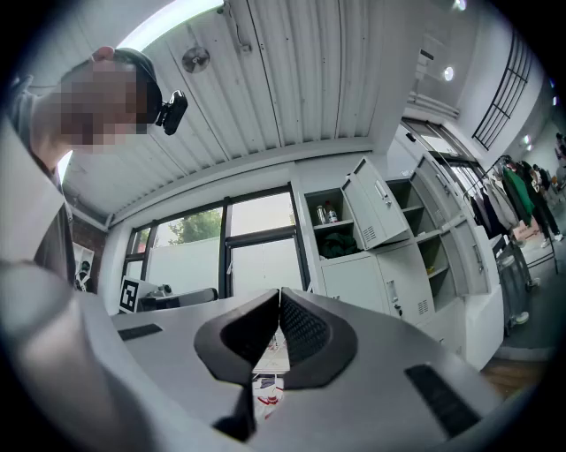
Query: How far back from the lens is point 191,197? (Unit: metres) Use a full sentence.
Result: Seen from the camera, point 191,197 lies at a depth of 1.75 metres.
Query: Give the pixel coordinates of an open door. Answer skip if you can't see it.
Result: 376,204
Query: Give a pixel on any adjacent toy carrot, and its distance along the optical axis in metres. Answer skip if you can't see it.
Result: skip
